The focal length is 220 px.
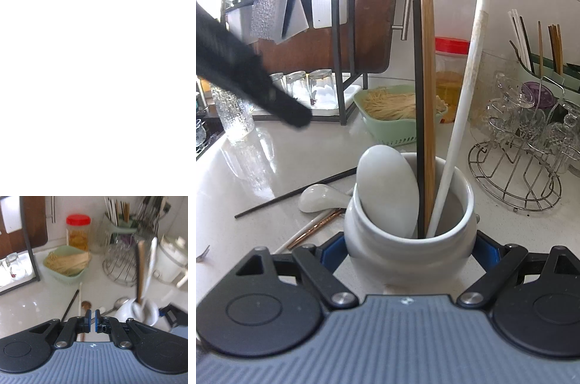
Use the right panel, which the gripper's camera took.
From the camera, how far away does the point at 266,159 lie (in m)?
0.35

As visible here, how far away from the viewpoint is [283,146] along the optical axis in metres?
0.37

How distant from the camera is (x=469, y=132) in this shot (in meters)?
0.40

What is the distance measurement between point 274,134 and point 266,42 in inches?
10.00

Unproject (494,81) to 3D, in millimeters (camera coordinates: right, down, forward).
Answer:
(197, -207, 337)

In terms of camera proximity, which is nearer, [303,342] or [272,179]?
[303,342]

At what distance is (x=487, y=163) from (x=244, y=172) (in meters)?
0.41

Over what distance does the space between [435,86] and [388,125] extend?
19.5 centimetres

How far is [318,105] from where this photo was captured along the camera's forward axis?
43.4 cm

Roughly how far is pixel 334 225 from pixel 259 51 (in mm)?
493

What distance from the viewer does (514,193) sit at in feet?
0.93

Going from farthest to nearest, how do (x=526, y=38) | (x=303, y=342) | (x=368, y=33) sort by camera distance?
(x=368, y=33)
(x=526, y=38)
(x=303, y=342)

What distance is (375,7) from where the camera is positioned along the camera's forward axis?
1.049 feet

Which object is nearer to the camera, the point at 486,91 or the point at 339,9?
the point at 339,9

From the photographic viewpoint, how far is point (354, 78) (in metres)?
0.40

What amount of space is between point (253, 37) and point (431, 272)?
1.704 feet

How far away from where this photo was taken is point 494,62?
12.94 inches

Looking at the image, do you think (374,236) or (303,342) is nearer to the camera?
(303,342)

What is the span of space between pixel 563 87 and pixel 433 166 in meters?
0.38

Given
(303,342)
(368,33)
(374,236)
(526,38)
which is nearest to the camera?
(303,342)

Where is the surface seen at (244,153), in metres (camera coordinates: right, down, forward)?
(-0.284, -0.072, 0.361)

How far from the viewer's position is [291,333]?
0.138 ft

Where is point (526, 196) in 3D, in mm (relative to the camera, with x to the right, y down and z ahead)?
(203, 8, 278)
